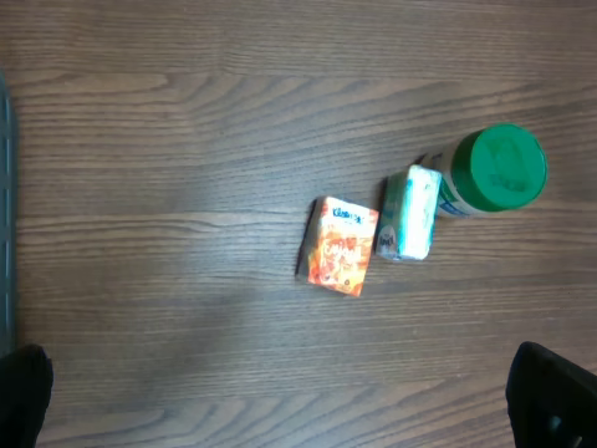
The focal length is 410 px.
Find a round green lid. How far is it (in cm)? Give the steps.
Pixel: (500, 167)
Opposite edges: (454, 184), (544, 154)
Span in pixels = sqrt((544 - 454)^2 + (184 - 154)^2) = 95 px
Actual span ≈ 7.1 cm
Depth = focal length * actual span / span in pixels = 410 * 7.1 / 95 = 30.6 cm
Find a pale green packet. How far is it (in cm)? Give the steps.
Pixel: (406, 225)
Opposite edges: (400, 260), (416, 165)
Span in pixels = sqrt((416 - 400)^2 + (260 - 165)^2) = 96 px
Actual span ≈ 7.7 cm
Depth = focal length * actual span / span in pixels = 410 * 7.7 / 96 = 32.9 cm
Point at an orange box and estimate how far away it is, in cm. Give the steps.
Pixel: (342, 225)
Opposite edges: (326, 286), (351, 204)
Span in pixels = sqrt((351 - 326)^2 + (286 - 204)^2) = 86 px
Actual span ≈ 7.2 cm
Depth = focal length * actual span / span in pixels = 410 * 7.2 / 86 = 34.3 cm
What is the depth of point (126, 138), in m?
0.343
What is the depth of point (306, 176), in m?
0.365
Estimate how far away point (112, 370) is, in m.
0.329
